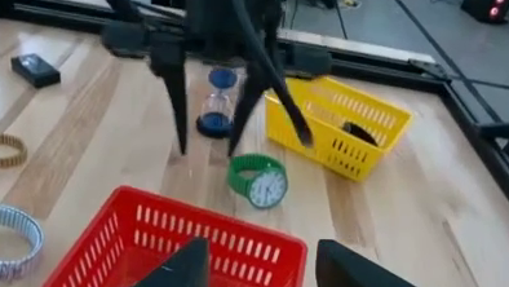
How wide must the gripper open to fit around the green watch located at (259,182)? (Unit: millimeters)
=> roughly 59 mm
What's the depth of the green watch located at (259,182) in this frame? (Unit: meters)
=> roughly 0.403 m
